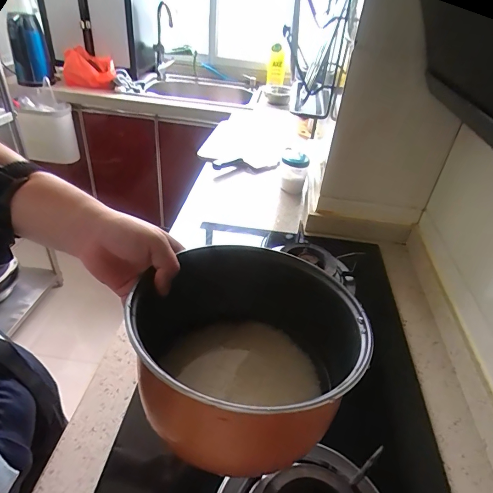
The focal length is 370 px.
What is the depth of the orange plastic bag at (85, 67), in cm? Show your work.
Edge pixels: (62, 72), (115, 72)
Real size ≈ 24.3 cm
Size in pixels = 115 - 62 = 53 px
Distance = focal length · real size / size in pixels = 370 · 24.3 / 53 = 169.6 cm
